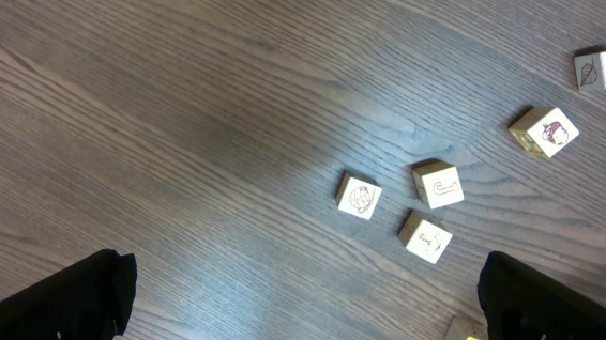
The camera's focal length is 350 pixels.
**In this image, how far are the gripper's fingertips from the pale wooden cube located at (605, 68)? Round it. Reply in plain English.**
13 inches away.

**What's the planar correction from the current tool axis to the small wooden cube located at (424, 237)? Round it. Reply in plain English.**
The gripper should go 4 inches right and 5 inches down.

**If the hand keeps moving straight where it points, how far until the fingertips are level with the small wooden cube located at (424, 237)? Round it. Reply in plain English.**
6 inches along the approach axis.

